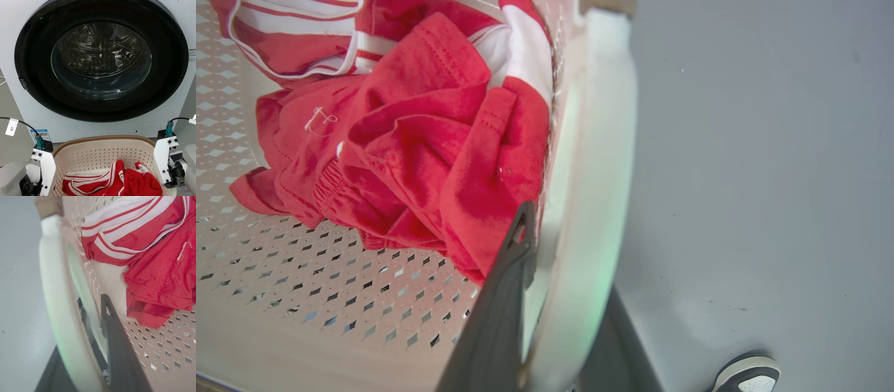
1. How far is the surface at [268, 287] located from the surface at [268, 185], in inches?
3.6
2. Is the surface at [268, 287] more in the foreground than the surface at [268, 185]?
Yes.
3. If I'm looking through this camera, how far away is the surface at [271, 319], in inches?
6.1
